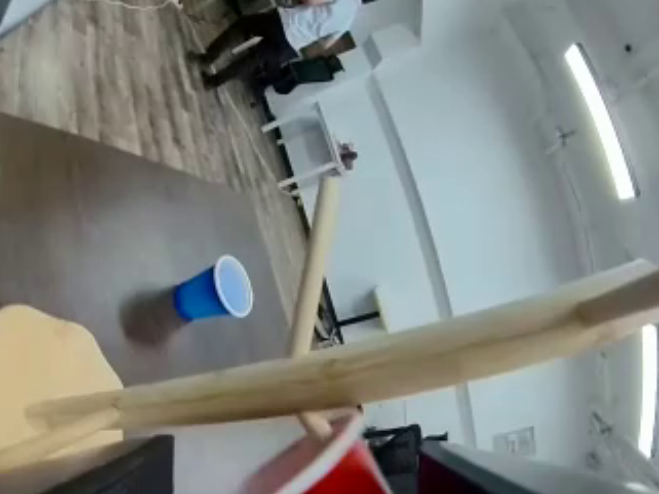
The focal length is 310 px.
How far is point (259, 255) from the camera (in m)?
0.629
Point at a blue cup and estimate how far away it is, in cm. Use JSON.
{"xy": [235, 294], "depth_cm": 37.4}
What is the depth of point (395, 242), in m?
3.479
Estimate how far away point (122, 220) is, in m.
0.311
